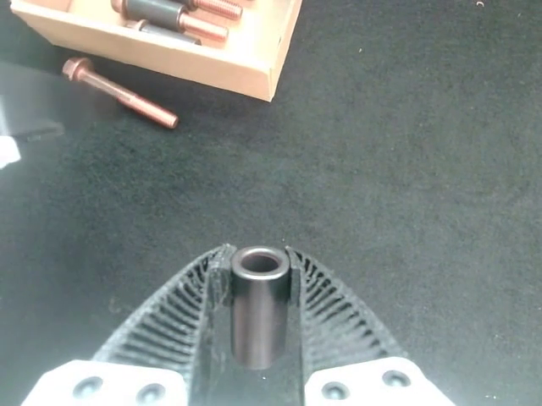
**Question:** What's the distance to the dark sleeve at x=258, y=314 from the camera position?
**Answer:** 0.121 m

**Question:** Give the depth of the spot at pixel x=194, y=342 relative to the camera.
**Answer:** 0.089 m

**Question:** How far away from the viewer does the spot at pixel x=220, y=274 sit?
**Answer:** 0.119 m

**Question:** Please determine how far apart the spot at pixel x=95, y=203 and the spot at pixel x=220, y=274 are.
**Answer:** 0.155 m

**Question:** How far do you reckon the spot at pixel x=141, y=298 is from the dark sleeve at x=258, y=314?
**Answer:** 0.135 m

